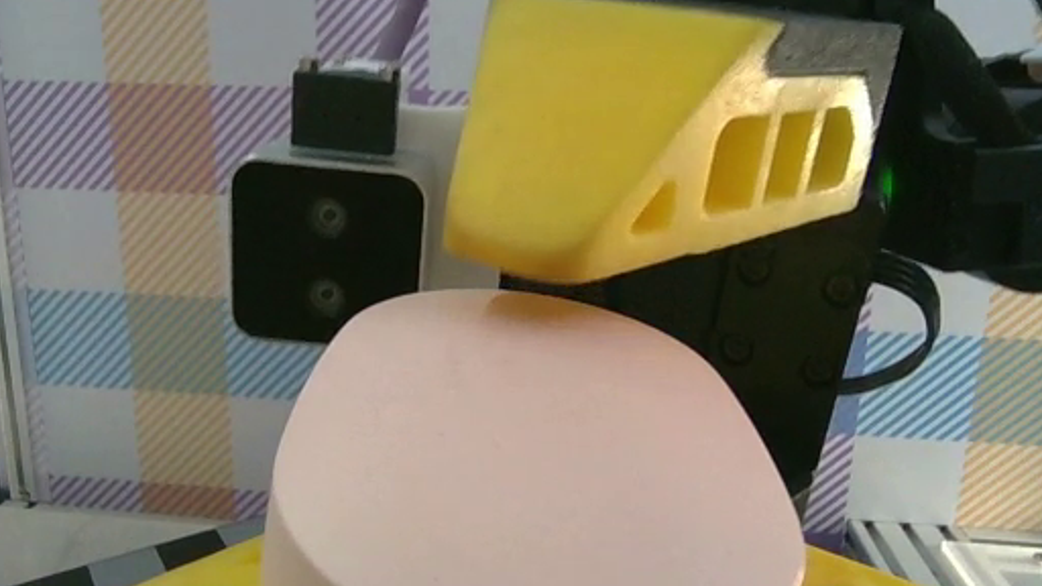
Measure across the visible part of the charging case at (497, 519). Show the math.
Actual span ≈ 3.8 cm
Endpoints: (269, 519), (796, 519)
Span in the image = 796 - 269 = 527 px
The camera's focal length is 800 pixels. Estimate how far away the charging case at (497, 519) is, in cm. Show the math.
Depth = focal length · actual span / span in the image = 800 · 3.8 / 527 = 5.8 cm
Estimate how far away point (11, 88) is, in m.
0.651
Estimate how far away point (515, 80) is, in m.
0.084
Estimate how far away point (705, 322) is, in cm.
15.1
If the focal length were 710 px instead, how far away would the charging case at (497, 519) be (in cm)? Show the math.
Depth = focal length · actual span / span in the image = 710 · 3.8 / 527 = 5.1 cm
